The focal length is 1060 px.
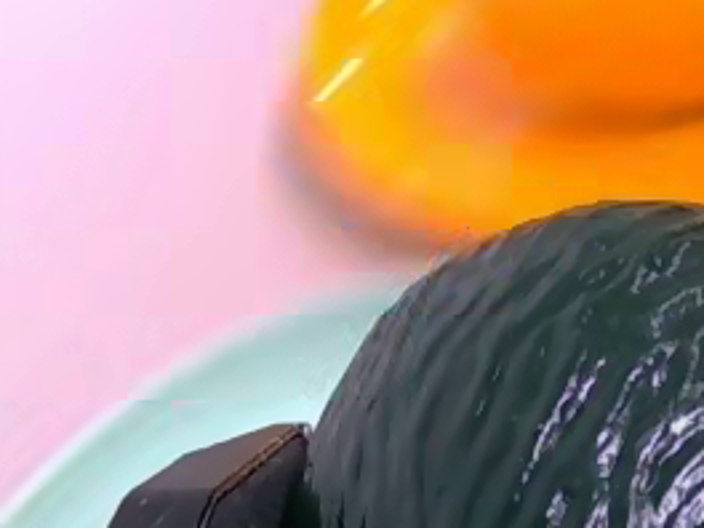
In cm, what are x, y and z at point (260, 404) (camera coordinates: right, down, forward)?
(-1.8, 2.9, 21.8)

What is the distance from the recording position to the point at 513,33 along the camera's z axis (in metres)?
0.25

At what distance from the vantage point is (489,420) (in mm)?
75

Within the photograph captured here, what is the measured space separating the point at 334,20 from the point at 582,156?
0.312 feet

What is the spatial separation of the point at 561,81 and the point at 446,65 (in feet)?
0.15

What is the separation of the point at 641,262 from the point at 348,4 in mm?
241

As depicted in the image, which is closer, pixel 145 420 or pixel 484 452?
pixel 484 452

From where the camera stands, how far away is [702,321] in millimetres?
76

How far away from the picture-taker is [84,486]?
21.2cm

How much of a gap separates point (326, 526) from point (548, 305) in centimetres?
2.4

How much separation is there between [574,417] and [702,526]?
0.038 ft

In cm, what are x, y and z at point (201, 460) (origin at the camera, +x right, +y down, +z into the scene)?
(-1.2, 1.7, 9.0)

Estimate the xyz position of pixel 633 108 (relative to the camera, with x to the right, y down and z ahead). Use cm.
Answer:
(6.7, -3.7, 24.7)

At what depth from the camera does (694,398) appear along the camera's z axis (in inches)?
2.81

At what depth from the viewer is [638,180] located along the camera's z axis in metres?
0.23

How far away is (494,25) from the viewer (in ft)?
0.83

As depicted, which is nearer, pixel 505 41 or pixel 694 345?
pixel 694 345

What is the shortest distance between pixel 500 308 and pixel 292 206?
202mm

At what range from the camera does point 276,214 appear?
0.28m

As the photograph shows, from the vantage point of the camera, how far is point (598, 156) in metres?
0.24
